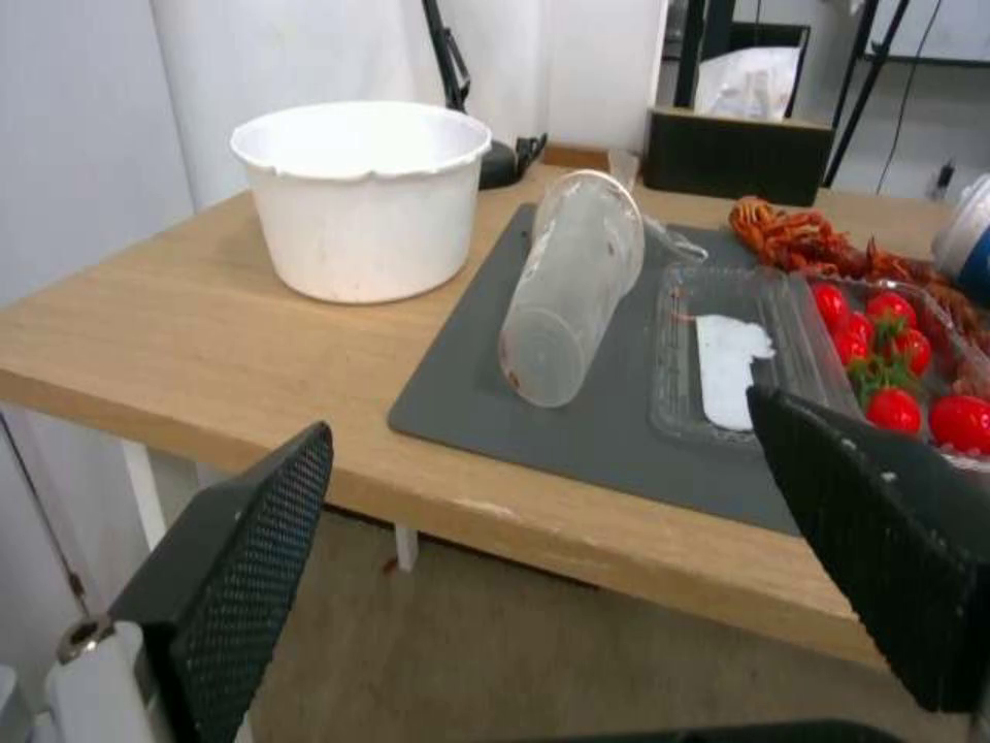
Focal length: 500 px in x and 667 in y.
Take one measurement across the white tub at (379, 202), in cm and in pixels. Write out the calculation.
Actual size ≈ 18.0 cm
Edge pixels: (255, 202), (474, 202)
Size in the image = 474 − 255 = 219 px
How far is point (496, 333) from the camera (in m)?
0.397
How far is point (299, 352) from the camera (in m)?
0.371
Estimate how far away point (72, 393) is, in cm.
32.9
